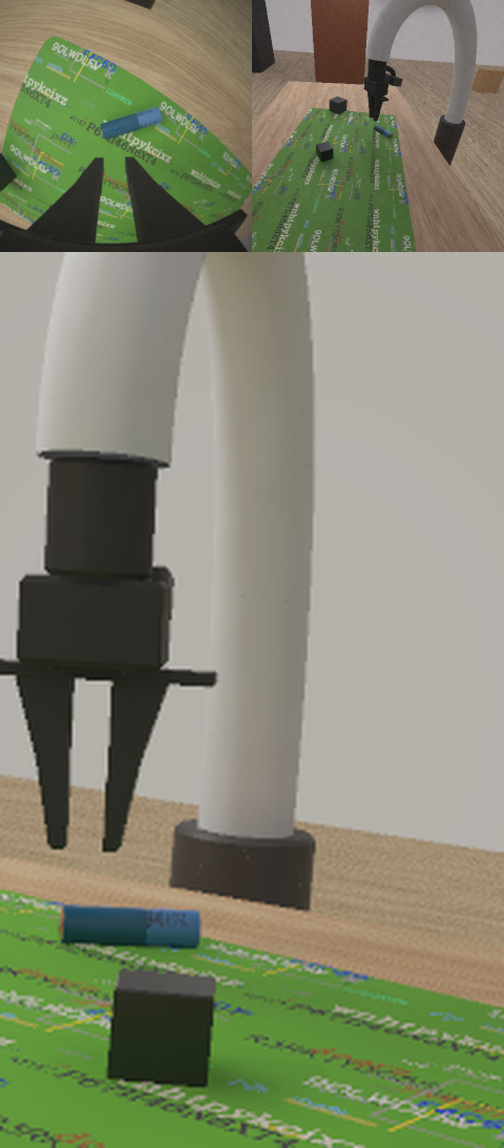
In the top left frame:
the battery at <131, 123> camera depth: 5.4 inches.
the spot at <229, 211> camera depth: 9.3 inches.
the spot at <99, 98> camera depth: 5.7 inches.
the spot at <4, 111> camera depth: 5.1 inches.
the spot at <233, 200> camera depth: 8.9 inches.
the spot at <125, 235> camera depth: 7.7 inches.
